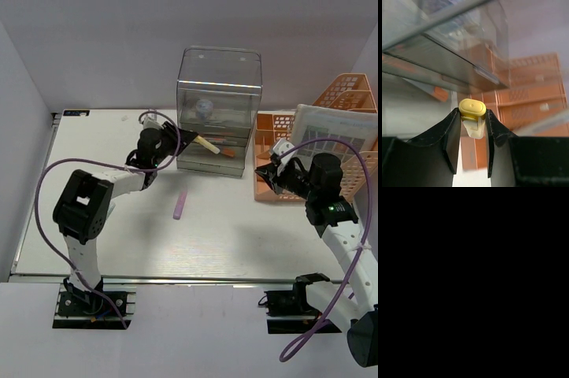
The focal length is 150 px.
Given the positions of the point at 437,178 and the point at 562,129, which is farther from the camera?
the point at 562,129

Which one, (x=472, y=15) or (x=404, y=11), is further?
(x=472, y=15)

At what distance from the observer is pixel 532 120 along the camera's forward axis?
0.61 meters

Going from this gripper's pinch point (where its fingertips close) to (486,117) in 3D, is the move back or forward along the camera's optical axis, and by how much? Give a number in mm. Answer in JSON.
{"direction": "back", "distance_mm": 26}

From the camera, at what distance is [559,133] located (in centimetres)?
54.7

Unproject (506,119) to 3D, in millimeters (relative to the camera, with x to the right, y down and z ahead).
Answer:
(135, 112, 656)

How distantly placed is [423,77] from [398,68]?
0.04 meters

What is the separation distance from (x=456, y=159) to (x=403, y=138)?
0.18 m

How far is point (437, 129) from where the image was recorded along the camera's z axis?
0.299 feet

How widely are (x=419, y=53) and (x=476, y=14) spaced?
0.11 metres

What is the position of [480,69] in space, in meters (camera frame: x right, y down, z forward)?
(0.006, -0.031, 0.198)

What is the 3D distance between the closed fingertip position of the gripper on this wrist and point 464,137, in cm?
26.4

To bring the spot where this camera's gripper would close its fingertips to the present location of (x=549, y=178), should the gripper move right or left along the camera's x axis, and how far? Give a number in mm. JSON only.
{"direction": "right", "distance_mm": 16}

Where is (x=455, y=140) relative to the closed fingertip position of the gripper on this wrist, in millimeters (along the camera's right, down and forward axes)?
(-13, 17, -35)

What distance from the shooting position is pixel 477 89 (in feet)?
1.04

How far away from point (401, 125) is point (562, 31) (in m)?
0.68

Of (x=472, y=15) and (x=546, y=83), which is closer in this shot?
(x=472, y=15)

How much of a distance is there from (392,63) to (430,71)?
0.154 ft

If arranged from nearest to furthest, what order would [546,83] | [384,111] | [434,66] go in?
1. [434,66]
2. [384,111]
3. [546,83]

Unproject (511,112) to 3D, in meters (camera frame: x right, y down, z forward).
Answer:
(0.154, 0.079, 0.650)

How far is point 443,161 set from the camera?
7.9 centimetres

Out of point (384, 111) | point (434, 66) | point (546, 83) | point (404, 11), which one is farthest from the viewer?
point (546, 83)

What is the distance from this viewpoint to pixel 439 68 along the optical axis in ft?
0.64

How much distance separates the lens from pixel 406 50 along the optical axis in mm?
143

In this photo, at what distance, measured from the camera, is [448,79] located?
24.1 centimetres

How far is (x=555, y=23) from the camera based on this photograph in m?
0.58

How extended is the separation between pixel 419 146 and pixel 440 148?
27 millimetres
